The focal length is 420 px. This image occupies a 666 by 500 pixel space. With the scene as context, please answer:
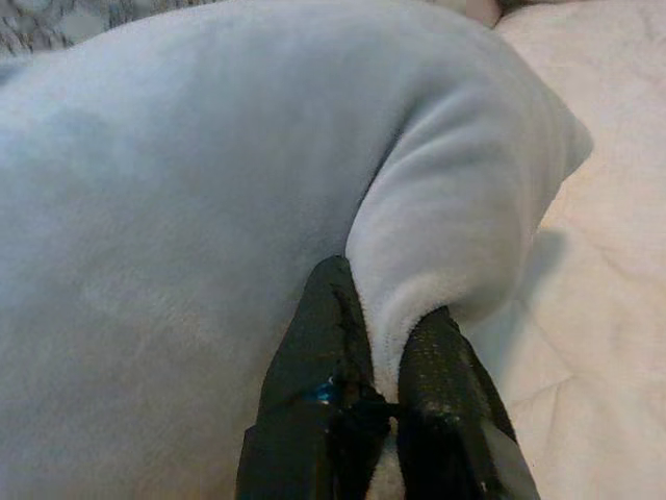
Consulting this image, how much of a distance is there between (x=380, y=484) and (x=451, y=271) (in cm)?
3.7

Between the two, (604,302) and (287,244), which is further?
(604,302)

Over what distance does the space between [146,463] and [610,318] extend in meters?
0.330

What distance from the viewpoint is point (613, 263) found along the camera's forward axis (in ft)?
1.138

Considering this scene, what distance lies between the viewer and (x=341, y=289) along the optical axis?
77 millimetres

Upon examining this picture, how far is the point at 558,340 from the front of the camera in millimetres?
305

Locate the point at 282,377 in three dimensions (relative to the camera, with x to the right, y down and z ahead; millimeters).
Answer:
(-7, 19, 66)

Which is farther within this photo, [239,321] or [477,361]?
[239,321]

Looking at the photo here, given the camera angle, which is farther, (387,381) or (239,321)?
(239,321)

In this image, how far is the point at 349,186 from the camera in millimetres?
104

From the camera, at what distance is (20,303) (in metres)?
0.079

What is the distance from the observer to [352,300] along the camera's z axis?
0.249 feet

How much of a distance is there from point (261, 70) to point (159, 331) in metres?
0.069

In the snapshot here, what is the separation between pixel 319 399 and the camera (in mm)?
61

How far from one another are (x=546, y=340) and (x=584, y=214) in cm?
15.8

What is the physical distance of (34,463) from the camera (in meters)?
0.072

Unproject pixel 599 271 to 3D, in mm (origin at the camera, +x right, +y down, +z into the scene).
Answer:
(218, 16, 343)

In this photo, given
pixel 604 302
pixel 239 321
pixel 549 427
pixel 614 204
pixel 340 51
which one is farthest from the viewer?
pixel 614 204

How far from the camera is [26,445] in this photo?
0.073 metres

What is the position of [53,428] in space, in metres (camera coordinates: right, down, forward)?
(-0.047, 0.030, 0.075)

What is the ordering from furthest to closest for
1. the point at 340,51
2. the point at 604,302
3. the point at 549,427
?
the point at 604,302
the point at 549,427
the point at 340,51

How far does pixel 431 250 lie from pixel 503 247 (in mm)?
19

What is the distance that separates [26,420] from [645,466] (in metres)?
0.289
